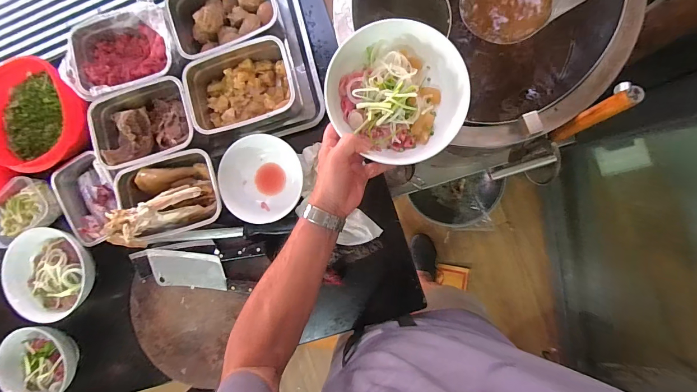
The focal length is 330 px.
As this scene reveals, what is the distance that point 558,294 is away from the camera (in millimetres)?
1253

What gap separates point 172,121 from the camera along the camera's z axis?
0.69 meters

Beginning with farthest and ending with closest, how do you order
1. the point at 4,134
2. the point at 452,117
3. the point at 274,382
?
the point at 4,134, the point at 452,117, the point at 274,382

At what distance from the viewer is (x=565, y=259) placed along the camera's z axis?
1244 mm

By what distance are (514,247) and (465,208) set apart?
10.87 inches

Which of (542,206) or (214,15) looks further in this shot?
(542,206)

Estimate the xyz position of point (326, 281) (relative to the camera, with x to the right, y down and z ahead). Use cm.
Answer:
(-4.4, 17.5, 69.2)

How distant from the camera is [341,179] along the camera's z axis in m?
0.44

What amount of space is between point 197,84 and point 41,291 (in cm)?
56.2

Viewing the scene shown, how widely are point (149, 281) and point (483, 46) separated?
0.87 meters

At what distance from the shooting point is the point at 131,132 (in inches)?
27.45

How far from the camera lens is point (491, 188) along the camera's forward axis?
121.5 centimetres

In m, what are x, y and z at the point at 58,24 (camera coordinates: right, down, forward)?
(-1.490, -0.885, 1.774)

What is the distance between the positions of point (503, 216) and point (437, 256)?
31.6 centimetres

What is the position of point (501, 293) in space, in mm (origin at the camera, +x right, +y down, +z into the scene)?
(629, 396, 1343)

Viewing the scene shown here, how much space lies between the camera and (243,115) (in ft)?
2.31

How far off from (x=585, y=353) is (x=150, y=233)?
1.45 meters

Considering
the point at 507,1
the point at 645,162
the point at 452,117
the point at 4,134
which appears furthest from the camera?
the point at 645,162

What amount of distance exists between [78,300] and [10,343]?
6.80 inches

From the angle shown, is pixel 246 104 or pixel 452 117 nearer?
pixel 452 117

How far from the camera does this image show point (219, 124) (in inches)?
27.20

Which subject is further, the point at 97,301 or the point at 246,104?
the point at 97,301

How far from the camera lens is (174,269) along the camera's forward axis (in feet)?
2.33
